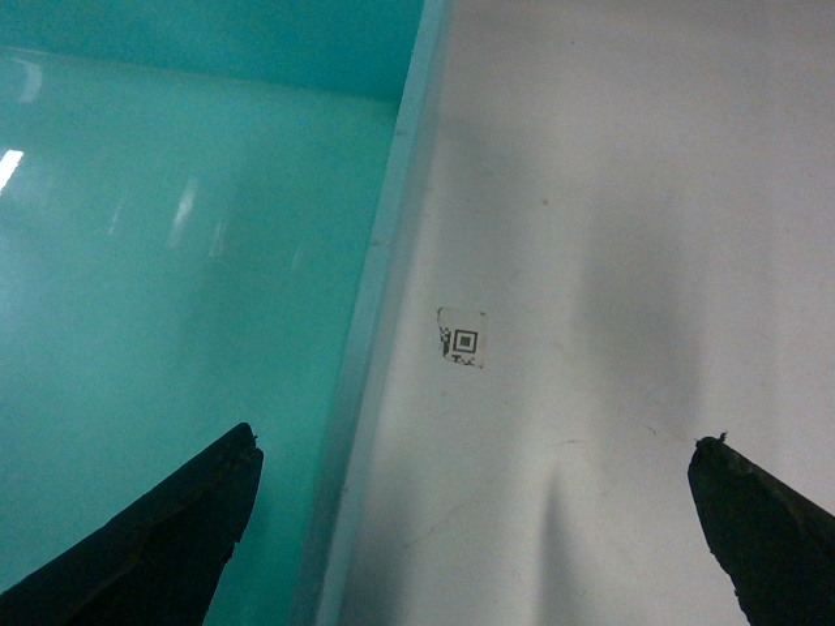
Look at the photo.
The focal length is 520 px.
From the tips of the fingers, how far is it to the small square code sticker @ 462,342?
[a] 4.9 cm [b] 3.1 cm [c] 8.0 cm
c

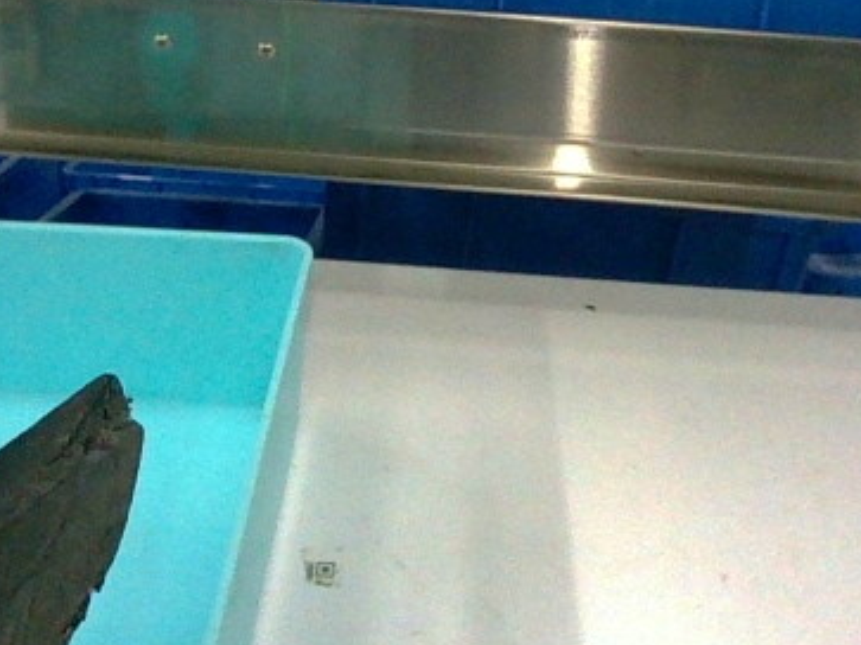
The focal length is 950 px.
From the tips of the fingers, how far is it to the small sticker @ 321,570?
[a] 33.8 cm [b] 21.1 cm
a

